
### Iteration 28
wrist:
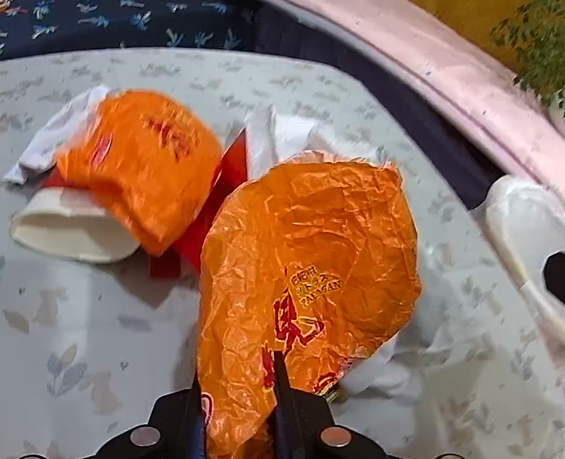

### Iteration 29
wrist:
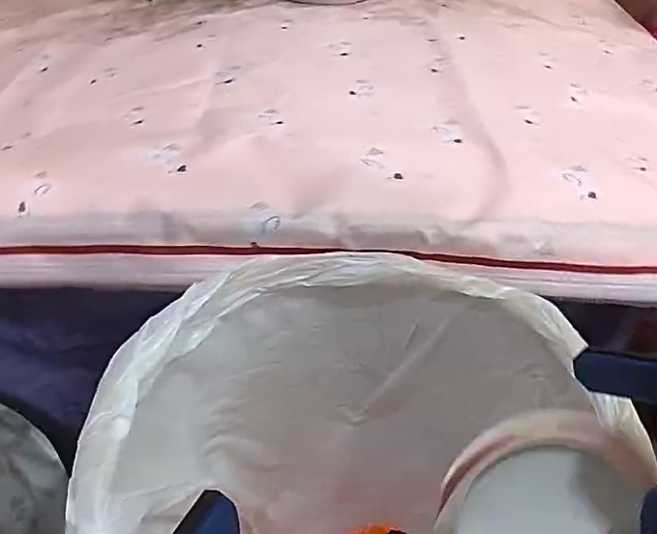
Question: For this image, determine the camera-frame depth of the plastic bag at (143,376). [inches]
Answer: Approximately 10.2in

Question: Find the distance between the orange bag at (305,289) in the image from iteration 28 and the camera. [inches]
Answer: Approximately 5.0in

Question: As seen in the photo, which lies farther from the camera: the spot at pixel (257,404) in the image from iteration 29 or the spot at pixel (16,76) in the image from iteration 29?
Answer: The spot at pixel (16,76) in the image from iteration 29

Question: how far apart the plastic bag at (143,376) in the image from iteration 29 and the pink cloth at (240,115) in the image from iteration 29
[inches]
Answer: Approximately 8.2in

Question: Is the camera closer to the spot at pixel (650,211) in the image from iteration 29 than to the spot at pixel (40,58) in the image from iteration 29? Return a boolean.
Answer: True

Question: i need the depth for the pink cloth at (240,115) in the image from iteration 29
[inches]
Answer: Approximately 15.8in

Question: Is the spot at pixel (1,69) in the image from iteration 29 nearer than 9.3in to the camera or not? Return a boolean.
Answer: False

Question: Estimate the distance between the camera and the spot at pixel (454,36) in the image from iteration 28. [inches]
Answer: Approximately 37.4in

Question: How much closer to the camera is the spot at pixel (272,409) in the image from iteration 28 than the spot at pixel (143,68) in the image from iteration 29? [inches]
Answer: 15.0in

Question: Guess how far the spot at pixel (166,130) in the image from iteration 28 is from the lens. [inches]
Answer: Approximately 7.8in

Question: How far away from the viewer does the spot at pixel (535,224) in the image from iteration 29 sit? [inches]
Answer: Approximately 12.3in

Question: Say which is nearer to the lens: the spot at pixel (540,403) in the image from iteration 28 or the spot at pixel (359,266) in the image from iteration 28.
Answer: The spot at pixel (359,266) in the image from iteration 28

